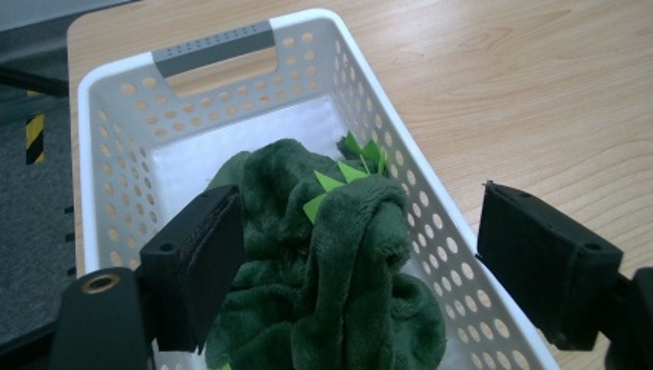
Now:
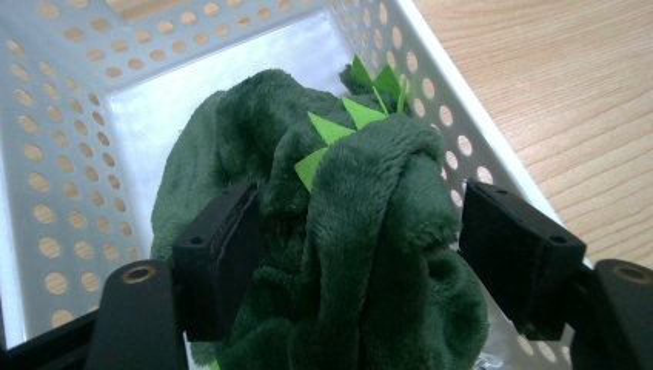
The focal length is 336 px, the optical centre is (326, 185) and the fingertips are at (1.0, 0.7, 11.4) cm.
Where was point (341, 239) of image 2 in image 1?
[333, 251]
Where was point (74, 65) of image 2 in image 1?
[134, 126]
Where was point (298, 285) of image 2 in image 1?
[299, 296]
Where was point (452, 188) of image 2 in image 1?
[418, 232]
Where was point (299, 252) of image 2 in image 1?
[302, 270]
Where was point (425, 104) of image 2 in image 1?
[398, 169]
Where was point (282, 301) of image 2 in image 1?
[286, 310]
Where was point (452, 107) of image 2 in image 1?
[414, 171]
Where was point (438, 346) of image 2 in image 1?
[405, 353]
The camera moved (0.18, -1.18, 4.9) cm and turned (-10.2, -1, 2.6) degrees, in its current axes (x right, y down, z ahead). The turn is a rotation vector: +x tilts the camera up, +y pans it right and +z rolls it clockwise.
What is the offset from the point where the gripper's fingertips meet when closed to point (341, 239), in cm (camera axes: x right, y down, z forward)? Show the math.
Match in image 1: (333, 251)
Lens distortion: small
Corrected for the turn = (333, 251) rotated by (10.2, 1, -2.6) degrees = (340, 190)
Disparity in y = 190 - 239 = -49 px
Pixels from centre = 190 - 185 = 5 px
Depth = (focal length * move down - pixels from centre * move ahead) / disparity = (336 * (-1.18) - 5 * 4.9) / (-49) = (-396.48 - 24.5) / (-49) = -420.98 / (-49) = 8.6 cm
Right of the camera = (x - centre x) * depth / focal length = (341 - 326) * 8.6 / 336 = 0.4 cm
Down from the camera = (y - centre y) * depth / focal length = (239 - 185) * 8.6 / 336 = 1.4 cm
From the fingertips = (right, down, depth) - fingertips = (0.4, 1.4, 8.6) - (1.0, 0.7, 11.4) = (-0.6, 0.7, -2.8) cm
Between the fingers? maybe
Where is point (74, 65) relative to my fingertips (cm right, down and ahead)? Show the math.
Match in image 1: (134, 126)
Lens distortion: small
Corrected for the turn = (134, 126) rotated by (10.2, 1, -2.6) degrees = (129, 72)
Disparity in x = 129 - 74 = 55 px
Pixels from centre = 129 - 326 = -197 px
Depth = (focal length * move right - pixels from centre * move ahead) / disparity = (336 * 0.18 - (-197) * 4.9) / 55 = (60.48 - (-965.3)) / 55 = 1025.78 / 55 = 18.7 cm
Right of the camera: about -14.2 cm
Down from the camera: about -6.8 cm
From the fingertips = (right, down, depth) - fingertips = (-14.2, -6.8, 18.7) - (1.0, 0.7, 11.4) = (-15.2, -7.5, 7.3) cm
Between the fingers? no
